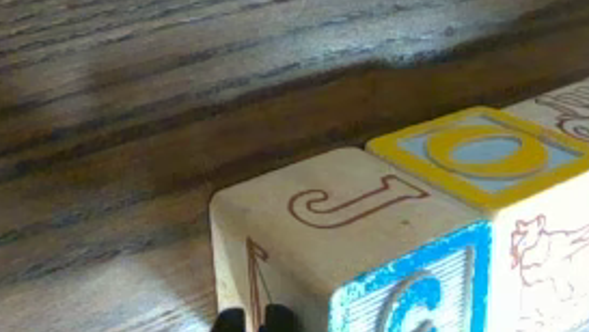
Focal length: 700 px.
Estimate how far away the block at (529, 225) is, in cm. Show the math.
Physical span ≈ 4.0 cm
Edge pixels: (467, 111), (581, 318)
Span in the image = √((581 - 467)² + (318 - 111)²) = 236 px
Distance = focal length · physical span / span in the image = 700 · 4.0 / 236 = 11.9 cm
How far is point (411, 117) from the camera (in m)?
0.129
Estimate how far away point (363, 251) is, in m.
0.092
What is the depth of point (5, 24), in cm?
8.7
